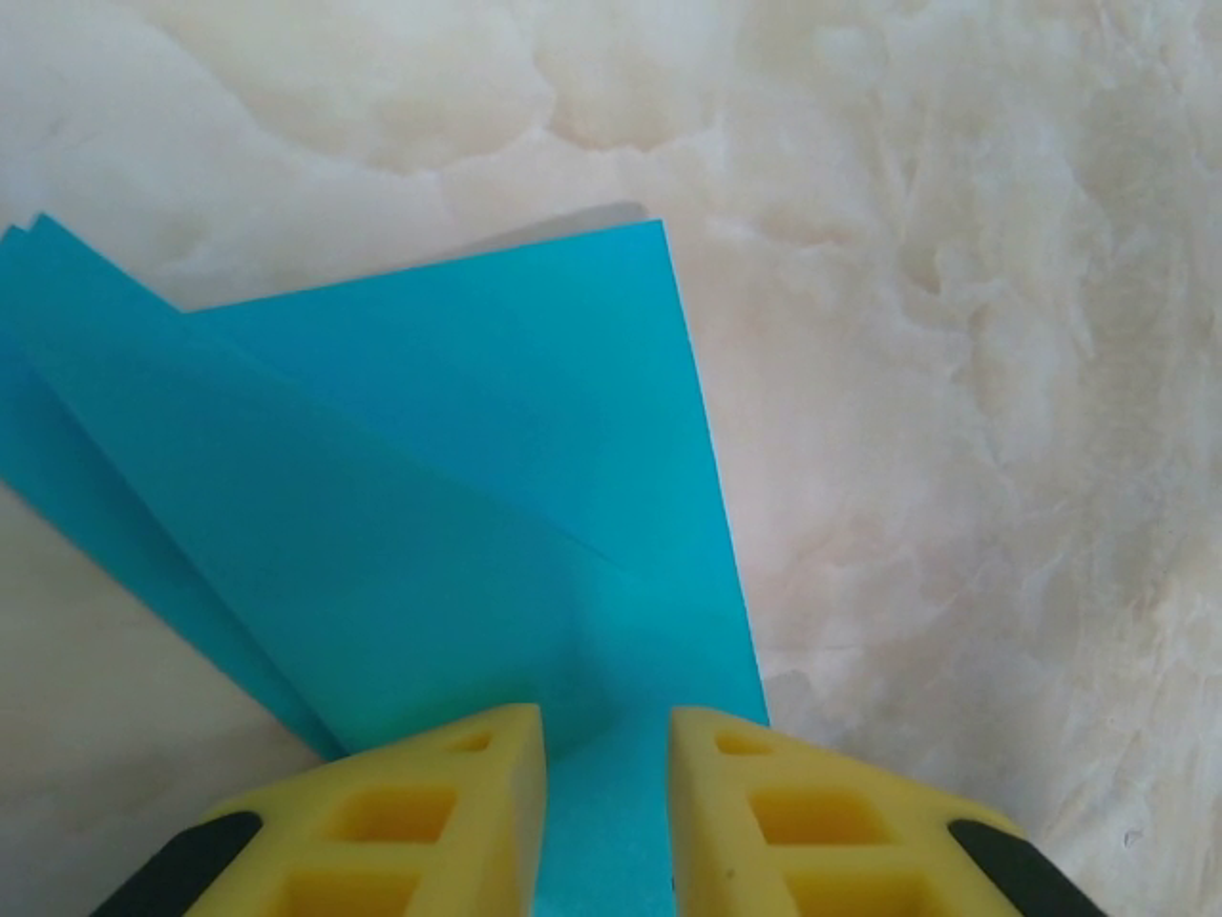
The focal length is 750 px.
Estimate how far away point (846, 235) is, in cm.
12.4
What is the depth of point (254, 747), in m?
0.076
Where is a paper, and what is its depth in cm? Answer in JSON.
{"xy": [430, 482], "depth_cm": 8.4}
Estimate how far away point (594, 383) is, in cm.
9.6
